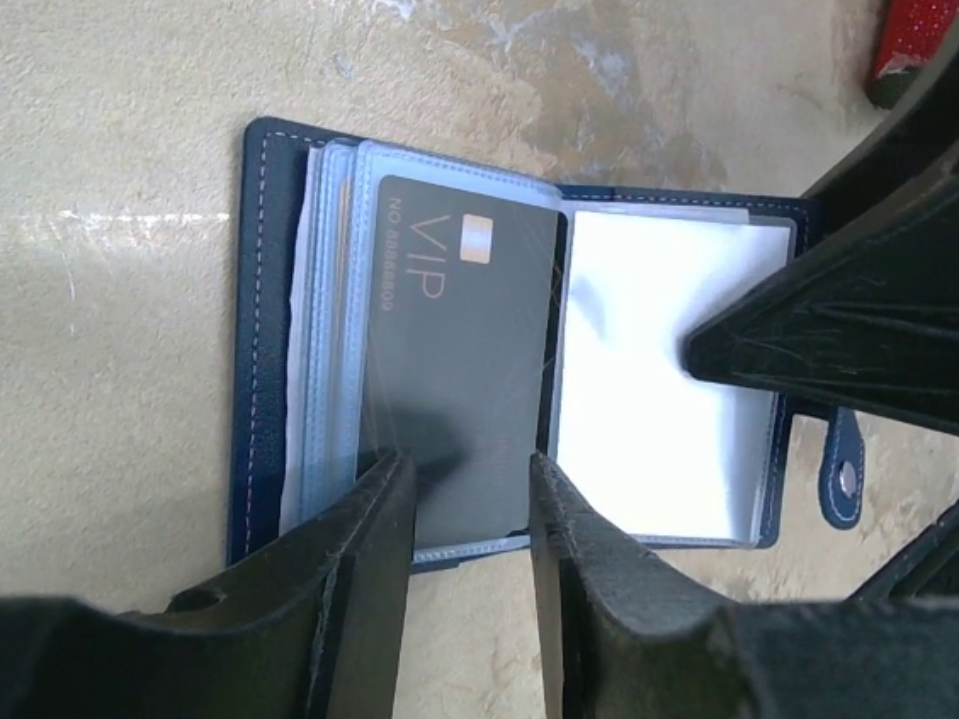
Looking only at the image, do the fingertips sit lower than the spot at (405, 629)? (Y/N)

N

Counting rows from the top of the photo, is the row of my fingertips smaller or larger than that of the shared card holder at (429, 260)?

larger

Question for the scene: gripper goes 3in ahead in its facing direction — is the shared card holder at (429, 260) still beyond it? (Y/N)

N

